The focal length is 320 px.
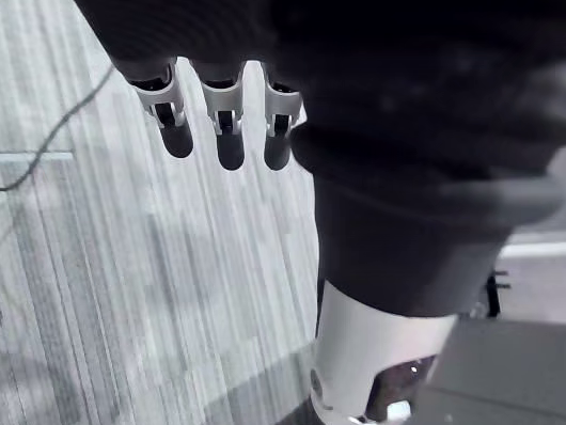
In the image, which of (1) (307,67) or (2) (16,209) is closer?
(1) (307,67)

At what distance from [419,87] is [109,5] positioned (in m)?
0.069

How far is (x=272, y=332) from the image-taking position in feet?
2.826

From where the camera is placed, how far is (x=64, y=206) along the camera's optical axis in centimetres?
57.3

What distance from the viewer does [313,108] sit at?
0.069 meters

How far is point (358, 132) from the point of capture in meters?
0.063

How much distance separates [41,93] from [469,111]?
71.0 centimetres

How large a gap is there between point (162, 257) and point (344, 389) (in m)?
0.648

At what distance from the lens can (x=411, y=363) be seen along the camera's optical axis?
8.4 centimetres

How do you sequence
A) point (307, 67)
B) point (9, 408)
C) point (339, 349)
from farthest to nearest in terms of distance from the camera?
point (9, 408) > point (339, 349) > point (307, 67)

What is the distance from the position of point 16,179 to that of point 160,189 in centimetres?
23.6

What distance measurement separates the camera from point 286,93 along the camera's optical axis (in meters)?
0.130

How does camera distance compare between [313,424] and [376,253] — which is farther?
[313,424]

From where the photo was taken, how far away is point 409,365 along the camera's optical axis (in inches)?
3.34

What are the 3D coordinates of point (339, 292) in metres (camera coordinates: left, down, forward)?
(-0.014, 0.020, 0.081)

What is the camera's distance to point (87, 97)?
2.015ft

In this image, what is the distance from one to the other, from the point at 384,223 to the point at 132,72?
0.090 meters

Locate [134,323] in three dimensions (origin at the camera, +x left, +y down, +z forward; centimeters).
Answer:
(28.7, 21.2, 62.9)

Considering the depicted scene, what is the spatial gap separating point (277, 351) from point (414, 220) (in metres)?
0.882

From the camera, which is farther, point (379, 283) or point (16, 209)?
point (16, 209)

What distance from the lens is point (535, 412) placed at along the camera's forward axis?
0.467 m

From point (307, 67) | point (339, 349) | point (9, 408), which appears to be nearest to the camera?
point (307, 67)

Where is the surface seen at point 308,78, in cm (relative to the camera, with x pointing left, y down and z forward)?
(-0.5, -2.7, 6.5)
